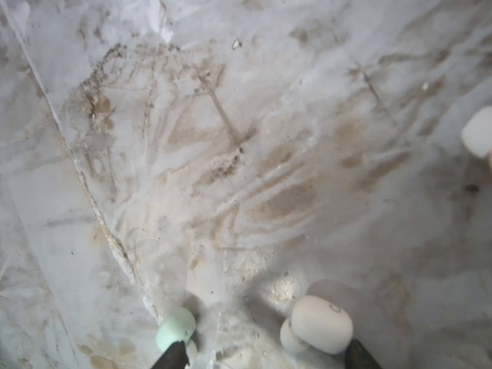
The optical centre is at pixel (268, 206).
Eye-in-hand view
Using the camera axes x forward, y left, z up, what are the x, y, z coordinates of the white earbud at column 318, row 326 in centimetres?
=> (9.2, -1.9, -4.0)
